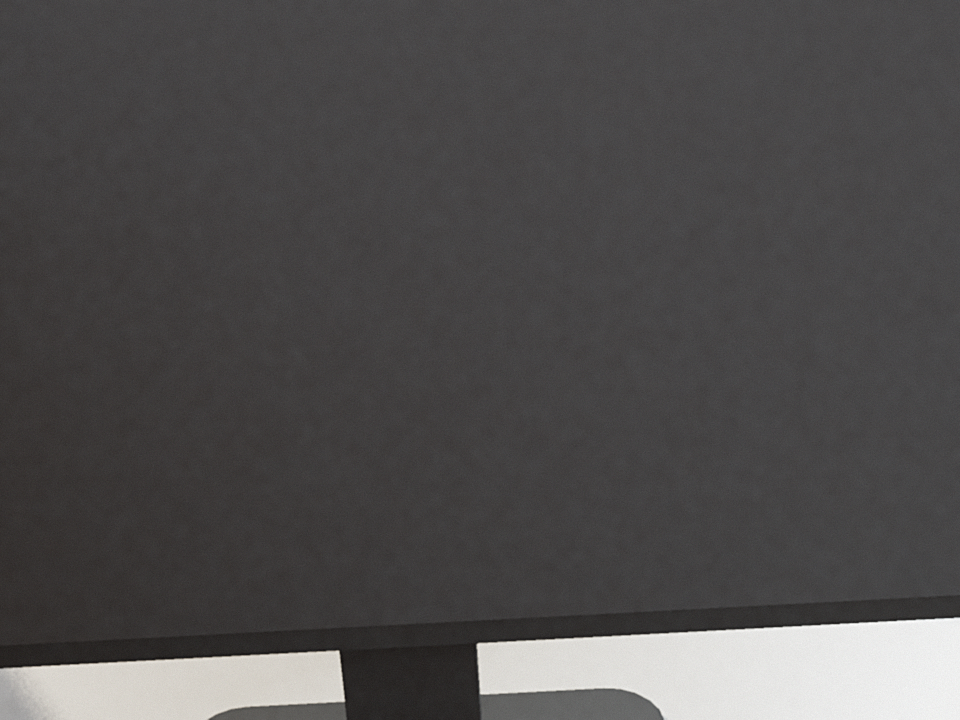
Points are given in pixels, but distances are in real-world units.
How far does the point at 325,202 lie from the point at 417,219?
0.032 m

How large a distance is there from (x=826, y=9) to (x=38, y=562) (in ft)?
1.145

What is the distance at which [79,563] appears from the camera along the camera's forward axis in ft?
1.862

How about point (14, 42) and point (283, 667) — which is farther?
point (283, 667)

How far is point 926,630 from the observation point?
747 millimetres

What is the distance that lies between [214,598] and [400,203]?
0.176 meters

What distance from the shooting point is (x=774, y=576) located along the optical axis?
22.61 inches

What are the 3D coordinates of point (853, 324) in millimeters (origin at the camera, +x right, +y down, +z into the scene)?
(133, -13, 531)

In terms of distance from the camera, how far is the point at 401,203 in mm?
509

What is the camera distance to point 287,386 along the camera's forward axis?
538 mm

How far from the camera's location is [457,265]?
0.519 meters

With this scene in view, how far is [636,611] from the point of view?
0.580m

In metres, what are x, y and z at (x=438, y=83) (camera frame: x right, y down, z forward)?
(-0.014, -0.091, 0.492)

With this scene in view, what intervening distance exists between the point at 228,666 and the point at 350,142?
348mm

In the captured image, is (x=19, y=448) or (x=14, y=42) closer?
(x=14, y=42)

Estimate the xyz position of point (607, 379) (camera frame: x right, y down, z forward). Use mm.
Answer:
(46, 7, 538)

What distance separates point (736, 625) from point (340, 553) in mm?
157

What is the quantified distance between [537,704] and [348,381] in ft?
0.757

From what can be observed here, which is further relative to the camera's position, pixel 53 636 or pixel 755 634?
pixel 755 634

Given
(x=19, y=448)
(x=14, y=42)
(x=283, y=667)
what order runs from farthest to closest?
(x=283, y=667)
(x=19, y=448)
(x=14, y=42)

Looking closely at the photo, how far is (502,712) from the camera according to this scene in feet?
2.263

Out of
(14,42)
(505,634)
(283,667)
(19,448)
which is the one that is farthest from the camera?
(283,667)

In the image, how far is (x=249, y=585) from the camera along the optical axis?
573mm
